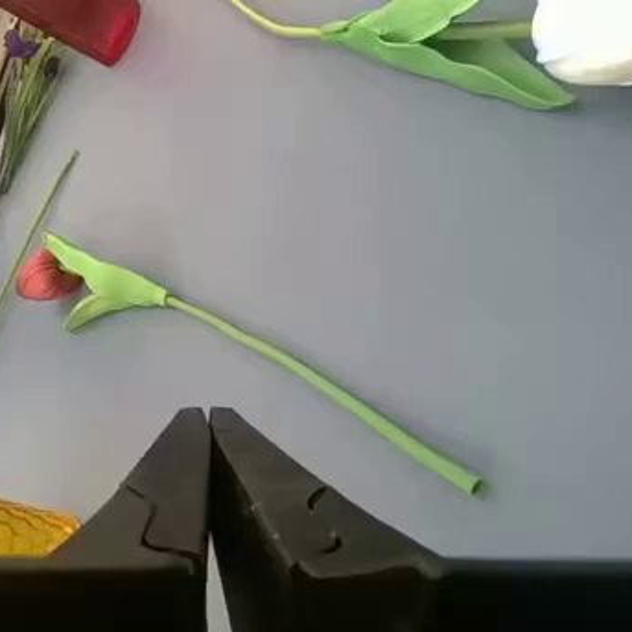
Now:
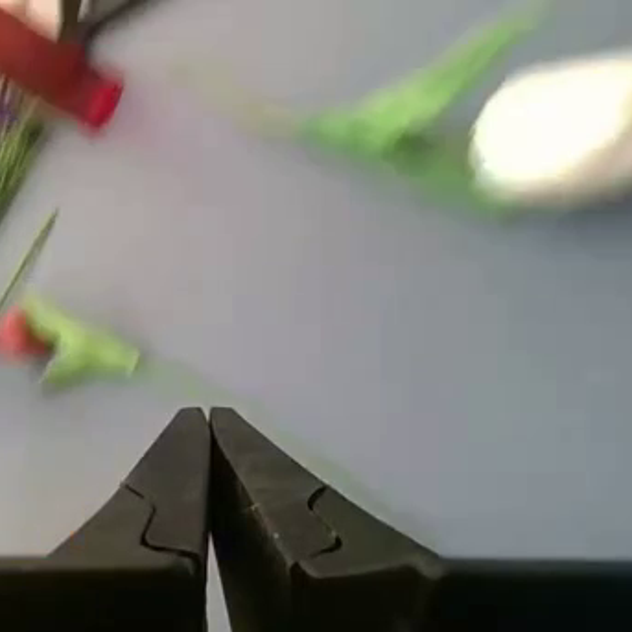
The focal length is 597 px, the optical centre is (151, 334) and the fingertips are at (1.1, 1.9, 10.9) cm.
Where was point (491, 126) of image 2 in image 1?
[545, 15]
